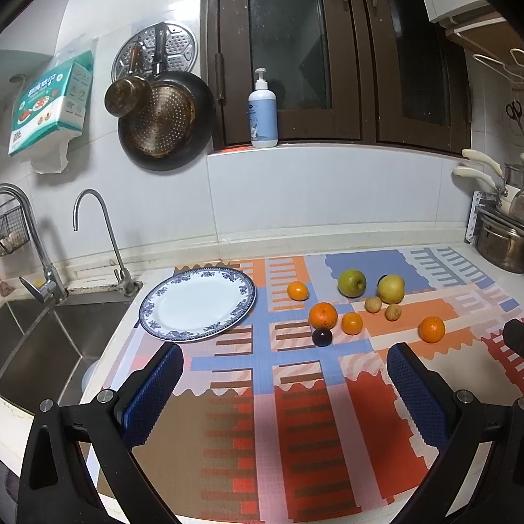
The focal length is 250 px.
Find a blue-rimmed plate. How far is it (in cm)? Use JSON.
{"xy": [194, 304], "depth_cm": 41.8}
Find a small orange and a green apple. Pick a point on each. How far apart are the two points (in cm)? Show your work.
Small orange: at (432, 328), depth: about 29.8 cm
Green apple: at (351, 282), depth: about 39.9 cm
Difference in the image plane: about 11.5 cm
Depth difference = 39.9 - 29.8 = 10.1 cm
Total distance = sqrt(difference in the image plane^2 + depth difference^2) = sqrt(11.5^2 + 10.1^2) = 15.3 cm
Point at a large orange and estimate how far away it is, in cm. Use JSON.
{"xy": [351, 321], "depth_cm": 33.3}
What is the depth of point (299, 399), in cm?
25.5
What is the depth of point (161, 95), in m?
0.34
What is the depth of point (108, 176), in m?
0.44
